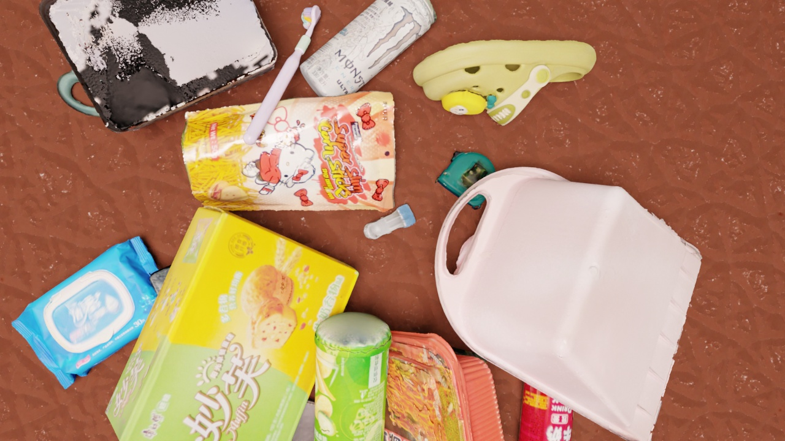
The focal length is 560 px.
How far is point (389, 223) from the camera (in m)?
0.598
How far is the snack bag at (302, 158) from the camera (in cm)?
58.0
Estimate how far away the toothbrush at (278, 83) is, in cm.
56.2
